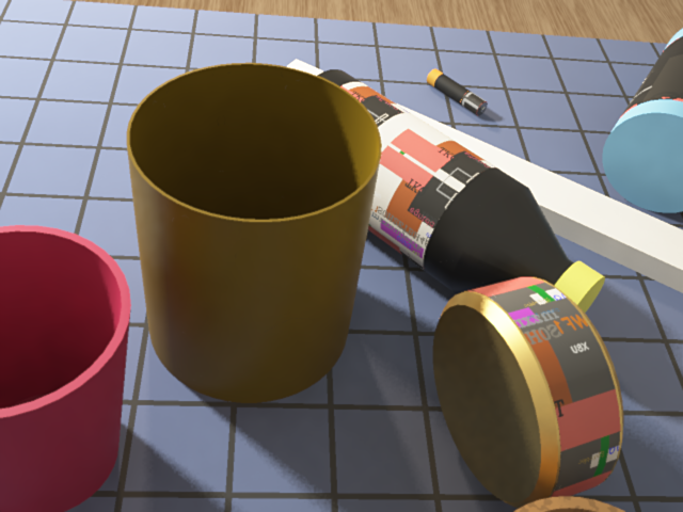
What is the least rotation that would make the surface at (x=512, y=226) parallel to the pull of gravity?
57 degrees
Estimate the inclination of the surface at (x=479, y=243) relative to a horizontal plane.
58 degrees
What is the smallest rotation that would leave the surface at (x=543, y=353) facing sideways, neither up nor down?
77 degrees
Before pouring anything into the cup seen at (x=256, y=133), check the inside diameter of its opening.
9cm
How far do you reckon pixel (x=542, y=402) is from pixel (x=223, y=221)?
12cm
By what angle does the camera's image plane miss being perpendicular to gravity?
44 degrees
